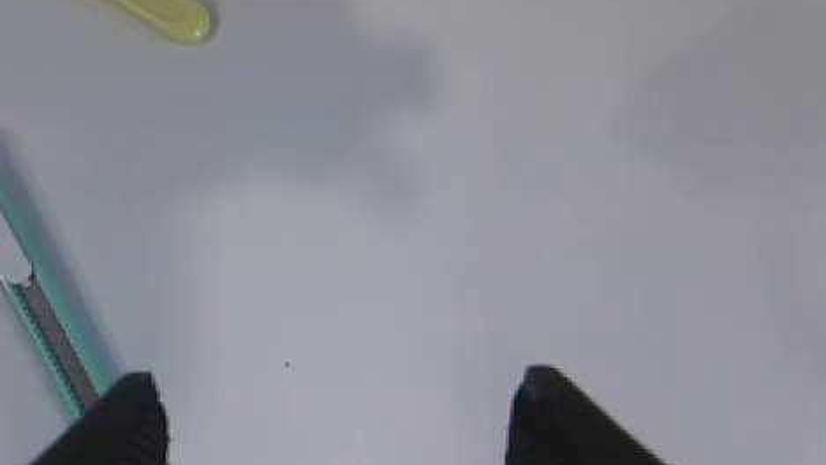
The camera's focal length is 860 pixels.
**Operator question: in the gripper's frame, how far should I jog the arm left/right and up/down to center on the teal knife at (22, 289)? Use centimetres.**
left 9.5, down 6.1

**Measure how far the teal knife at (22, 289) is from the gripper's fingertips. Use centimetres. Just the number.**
18.0

